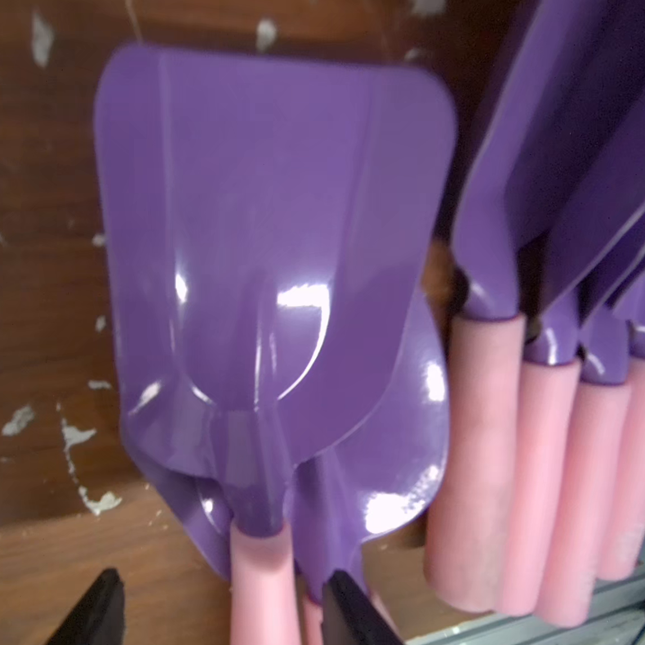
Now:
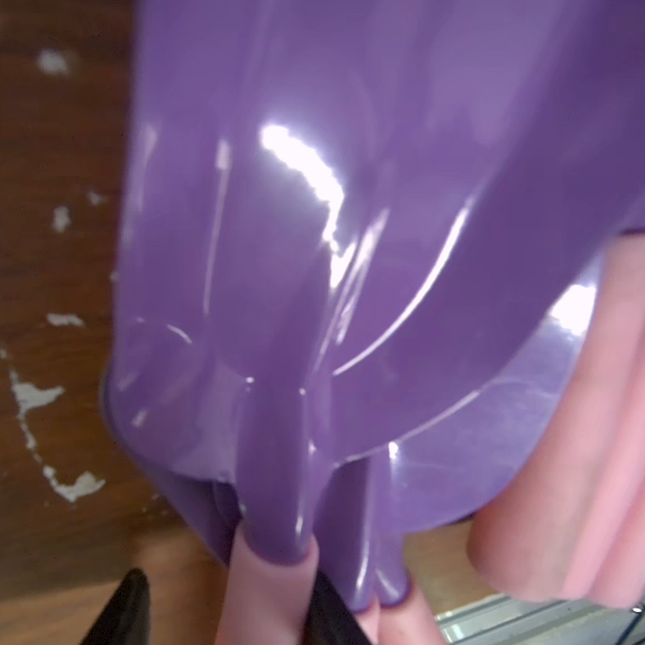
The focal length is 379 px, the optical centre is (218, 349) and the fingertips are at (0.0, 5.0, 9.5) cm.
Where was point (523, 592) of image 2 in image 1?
[464, 602]
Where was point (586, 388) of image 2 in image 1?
[481, 431]
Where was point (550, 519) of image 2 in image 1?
[474, 536]
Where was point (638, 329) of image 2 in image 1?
[514, 387]
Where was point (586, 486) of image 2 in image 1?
[498, 508]
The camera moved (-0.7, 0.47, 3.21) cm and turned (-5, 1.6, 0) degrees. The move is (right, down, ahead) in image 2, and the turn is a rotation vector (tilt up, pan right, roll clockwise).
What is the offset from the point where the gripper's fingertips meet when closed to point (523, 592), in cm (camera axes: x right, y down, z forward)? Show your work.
Same point in image 1: (464, 602)
Lens distortion: small
Without the rotation = (464, 602) rotated by (5, -1.6, 0) degrees = (437, 553)
Parallax in x = 437 - 523 = -86 px
Pixels from centre = 437 - 218 = 219 px
Depth = (focal length · move right - pixels from centre · move ahead) / parallax = (379 · (-0.7) - 219 · 3.21) / (-86) = (-265.3 - 702.99) / (-86) = -968.29 / (-86) = 11.3 cm
Right of the camera ≈ 9.1 cm
Down from the camera ≈ 6.8 cm
From the fingertips = (right, down, depth) - fingertips = (9.1, 6.8, 11.3) - (0.0, 5.0, 9.5) = (9.1, 1.8, 1.8) cm
Between the fingers? no
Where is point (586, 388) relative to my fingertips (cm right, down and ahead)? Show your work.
Same point in image 1: (481, 431)
Lens distortion: small
Without the rotation = (481, 431) rotated by (5, -1.6, 0) degrees = (462, 396)
Parallax in x = 462 - 586 = -124 px
Pixels from centre = 462 - 218 = 244 px
Depth = (focal length · move right - pixels from centre · move ahead) / parallax = (379 · (-0.7) - 244 · 3.21) / (-124) = (-265.3 - 783.24) / (-124) = -1048.54 / (-124) = 8.5 cm
Right of the camera = (x - centre x) · depth / focal length = (586 - 218) · 8.5 / 379 = 8.3 cm
Down from the camera = (y - centre y) · depth / focal length = (388 - 349) · 8.5 / 379 = 0.9 cm
From the fingertips = (right, down, depth) - fingertips = (8.3, 0.9, 8.5) - (0.0, 5.0, 9.5) = (8.3, -4.1, -1.0) cm
Between the fingers? no
